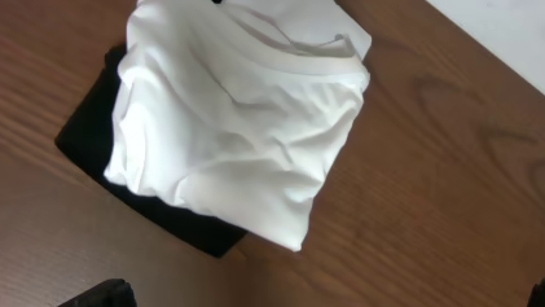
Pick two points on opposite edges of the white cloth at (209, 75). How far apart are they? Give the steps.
Real span ~ 17.9 cm
Endpoints: (129, 47), (349, 126)
Apparent span = sqrt((349 - 129)**2 + (126 - 47)**2) = 234 px
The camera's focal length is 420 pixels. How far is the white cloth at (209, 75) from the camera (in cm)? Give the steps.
Depth = focal length * real span / apparent span = 420 * 17.9 / 234 = 32.1 cm
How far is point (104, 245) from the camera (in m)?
0.342
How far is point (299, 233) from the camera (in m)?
0.339
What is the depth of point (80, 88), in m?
0.344
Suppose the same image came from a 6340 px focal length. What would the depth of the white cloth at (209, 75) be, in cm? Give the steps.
Depth = focal length * real span / apparent span = 6340 * 17.9 / 234 = 485.0 cm
